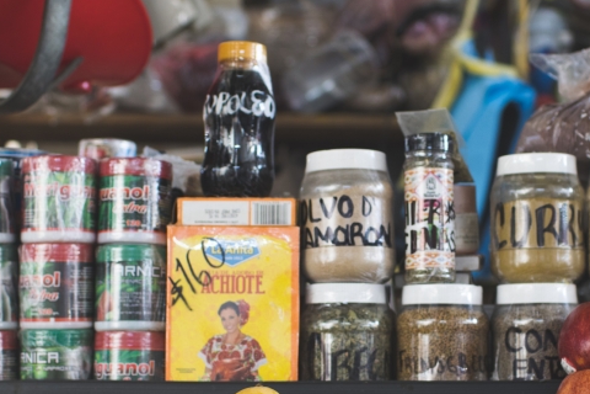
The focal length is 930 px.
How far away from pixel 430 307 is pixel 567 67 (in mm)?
545

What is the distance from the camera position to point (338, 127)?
10.1ft

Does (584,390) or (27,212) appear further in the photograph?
(27,212)

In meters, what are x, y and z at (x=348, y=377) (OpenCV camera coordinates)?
(0.08, 0.26, 1.34)

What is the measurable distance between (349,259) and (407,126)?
24 cm

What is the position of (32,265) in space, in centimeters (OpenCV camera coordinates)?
(-39, 10, 145)

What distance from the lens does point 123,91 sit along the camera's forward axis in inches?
123

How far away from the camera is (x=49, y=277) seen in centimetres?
144

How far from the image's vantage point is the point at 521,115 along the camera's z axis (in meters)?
2.81

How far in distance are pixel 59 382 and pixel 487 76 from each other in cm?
187

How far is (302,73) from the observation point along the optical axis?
120 inches

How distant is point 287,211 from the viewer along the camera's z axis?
1.39 meters

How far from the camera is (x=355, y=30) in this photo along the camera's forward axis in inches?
125

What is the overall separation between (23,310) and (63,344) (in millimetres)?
81

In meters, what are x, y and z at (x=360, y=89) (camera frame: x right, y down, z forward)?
(0.22, -0.35, 3.07)

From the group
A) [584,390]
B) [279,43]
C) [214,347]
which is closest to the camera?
[584,390]

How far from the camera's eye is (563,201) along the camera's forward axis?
1.38 meters

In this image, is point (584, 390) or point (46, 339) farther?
point (46, 339)

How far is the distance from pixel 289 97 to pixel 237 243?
5.69ft

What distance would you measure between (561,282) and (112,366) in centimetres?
68

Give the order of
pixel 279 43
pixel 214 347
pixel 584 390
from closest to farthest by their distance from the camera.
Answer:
pixel 584 390 → pixel 214 347 → pixel 279 43

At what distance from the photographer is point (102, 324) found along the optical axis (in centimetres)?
142
